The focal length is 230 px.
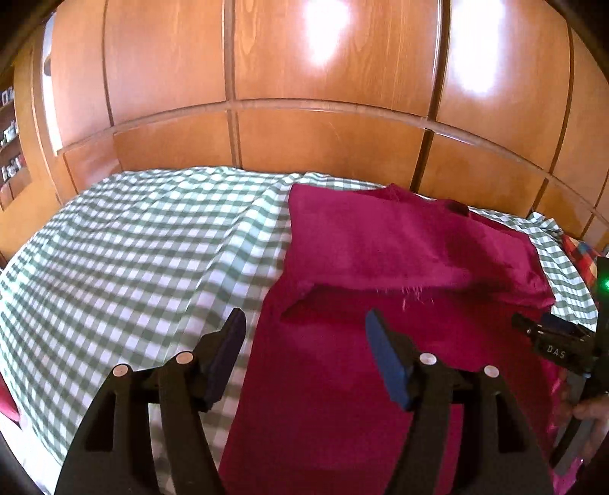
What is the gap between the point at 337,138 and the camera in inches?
16.47

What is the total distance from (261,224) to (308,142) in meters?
0.228

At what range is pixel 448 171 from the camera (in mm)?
413

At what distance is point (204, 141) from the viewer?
0.451m

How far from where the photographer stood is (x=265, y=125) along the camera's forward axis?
0.420 m

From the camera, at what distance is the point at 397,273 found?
0.233 m

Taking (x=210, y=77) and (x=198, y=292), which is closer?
(x=198, y=292)

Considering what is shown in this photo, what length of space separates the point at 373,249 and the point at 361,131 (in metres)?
0.276

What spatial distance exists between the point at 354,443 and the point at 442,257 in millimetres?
227

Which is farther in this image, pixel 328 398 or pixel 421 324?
pixel 421 324

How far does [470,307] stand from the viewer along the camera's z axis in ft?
0.696

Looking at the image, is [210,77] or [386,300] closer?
[386,300]

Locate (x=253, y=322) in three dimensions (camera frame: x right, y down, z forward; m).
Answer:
(-0.049, 0.066, 0.214)

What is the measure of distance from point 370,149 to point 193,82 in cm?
40.3

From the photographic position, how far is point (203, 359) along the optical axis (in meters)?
0.073

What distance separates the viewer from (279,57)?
318 mm

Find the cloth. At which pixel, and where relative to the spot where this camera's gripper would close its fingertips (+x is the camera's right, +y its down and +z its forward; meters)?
(342, 355), offset (0.032, 0.050, 0.049)

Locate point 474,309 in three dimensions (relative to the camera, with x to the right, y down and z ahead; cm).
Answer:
(19.5, 6.4, 21.0)
